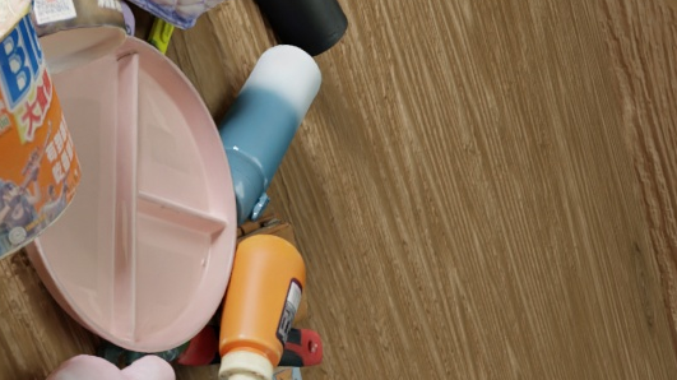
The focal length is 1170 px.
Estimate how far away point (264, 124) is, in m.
0.990
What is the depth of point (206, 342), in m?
0.926
